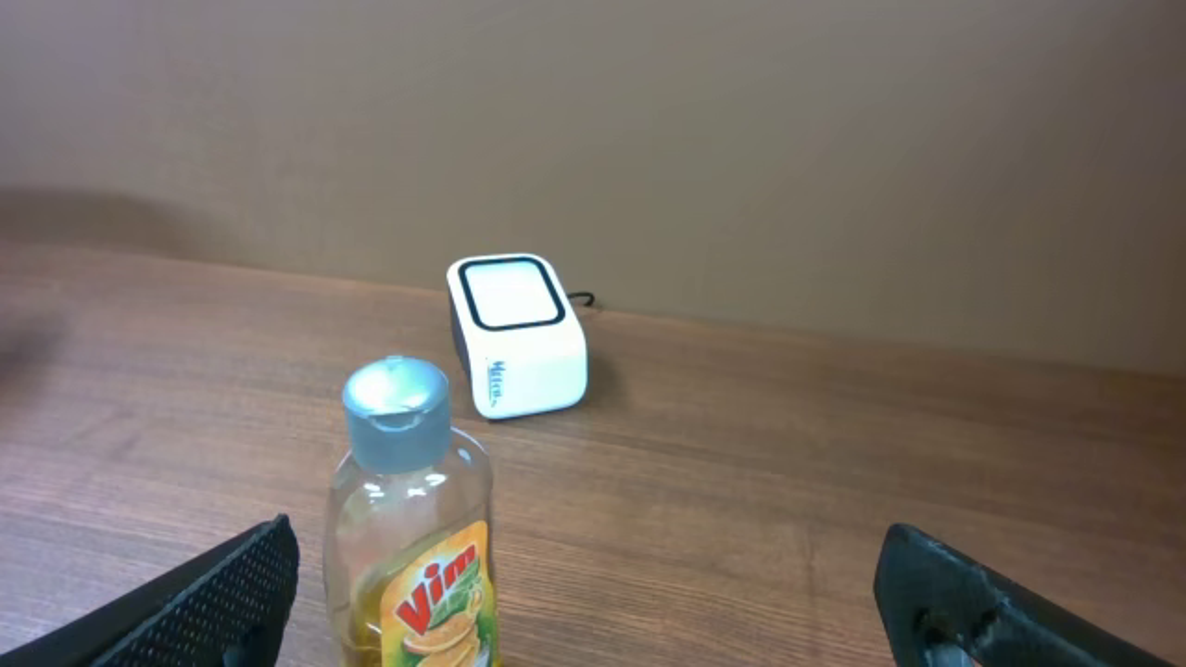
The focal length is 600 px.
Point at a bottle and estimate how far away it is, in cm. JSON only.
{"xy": [410, 564], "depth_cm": 19.0}
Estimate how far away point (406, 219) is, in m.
0.64
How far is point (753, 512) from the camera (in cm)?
37.6
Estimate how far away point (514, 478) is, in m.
0.39
